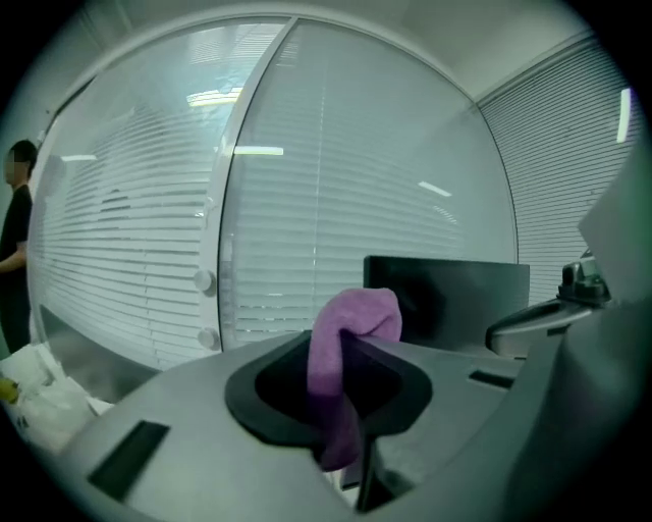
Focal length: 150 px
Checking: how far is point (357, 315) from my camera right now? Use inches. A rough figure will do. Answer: 3
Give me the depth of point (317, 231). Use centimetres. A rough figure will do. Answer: 25
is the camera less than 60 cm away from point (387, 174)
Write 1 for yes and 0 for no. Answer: 1
